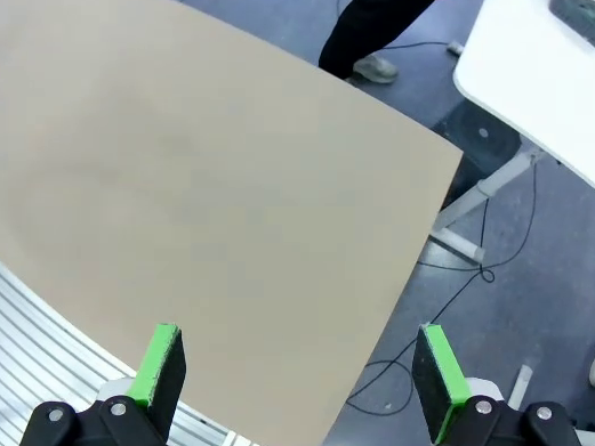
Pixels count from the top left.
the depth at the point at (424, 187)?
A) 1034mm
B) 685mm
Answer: B
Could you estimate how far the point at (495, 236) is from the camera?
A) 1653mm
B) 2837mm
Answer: A
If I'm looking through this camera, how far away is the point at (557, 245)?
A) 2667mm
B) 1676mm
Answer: B
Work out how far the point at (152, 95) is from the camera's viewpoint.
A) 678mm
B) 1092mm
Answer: A
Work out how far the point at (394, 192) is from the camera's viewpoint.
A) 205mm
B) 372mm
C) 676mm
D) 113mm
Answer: C
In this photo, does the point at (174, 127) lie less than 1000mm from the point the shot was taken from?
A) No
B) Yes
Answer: B
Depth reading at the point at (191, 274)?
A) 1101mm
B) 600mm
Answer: B
